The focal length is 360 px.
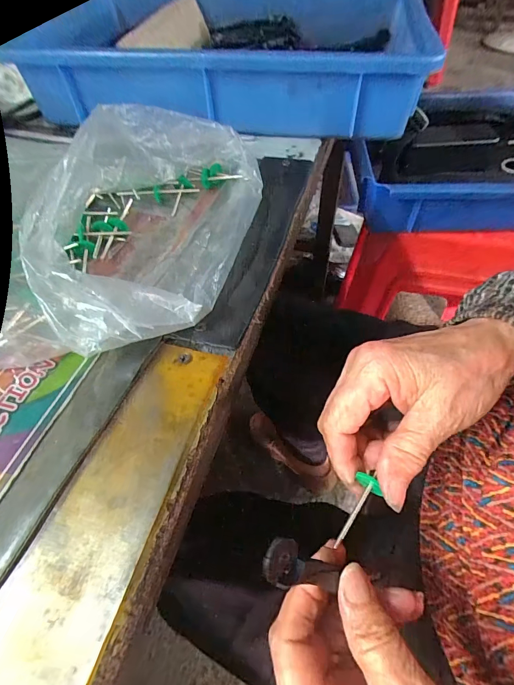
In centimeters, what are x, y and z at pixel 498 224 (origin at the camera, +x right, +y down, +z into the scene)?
(31.6, -15.4, 47.6)

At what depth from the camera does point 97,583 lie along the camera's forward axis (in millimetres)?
154

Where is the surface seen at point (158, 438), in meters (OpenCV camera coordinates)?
(-0.052, 0.051, 0.193)

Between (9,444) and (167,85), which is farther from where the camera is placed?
(167,85)

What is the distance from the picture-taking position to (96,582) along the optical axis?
15.4cm

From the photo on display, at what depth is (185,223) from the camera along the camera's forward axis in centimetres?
31.0

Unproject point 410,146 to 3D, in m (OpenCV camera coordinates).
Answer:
(0.227, -0.290, 0.539)

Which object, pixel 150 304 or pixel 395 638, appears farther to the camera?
pixel 150 304

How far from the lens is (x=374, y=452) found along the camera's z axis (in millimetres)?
209

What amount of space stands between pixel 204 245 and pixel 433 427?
0.188 m

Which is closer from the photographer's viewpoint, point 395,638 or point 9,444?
point 395,638

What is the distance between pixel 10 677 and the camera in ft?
0.452

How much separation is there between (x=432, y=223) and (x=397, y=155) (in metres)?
0.147

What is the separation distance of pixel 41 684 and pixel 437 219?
1.782 ft

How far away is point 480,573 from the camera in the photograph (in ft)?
0.696

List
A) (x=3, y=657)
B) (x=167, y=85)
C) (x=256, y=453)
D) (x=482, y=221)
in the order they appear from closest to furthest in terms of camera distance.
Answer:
1. (x=3, y=657)
2. (x=167, y=85)
3. (x=482, y=221)
4. (x=256, y=453)

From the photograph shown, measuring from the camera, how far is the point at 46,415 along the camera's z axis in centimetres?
20.4

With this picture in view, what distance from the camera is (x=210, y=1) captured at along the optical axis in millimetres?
803

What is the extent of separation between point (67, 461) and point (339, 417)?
0.143 m

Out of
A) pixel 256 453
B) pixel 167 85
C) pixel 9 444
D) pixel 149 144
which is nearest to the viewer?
pixel 9 444

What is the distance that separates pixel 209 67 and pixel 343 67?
0.434ft

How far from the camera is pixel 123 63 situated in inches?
15.00

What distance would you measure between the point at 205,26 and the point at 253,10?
0.221 meters
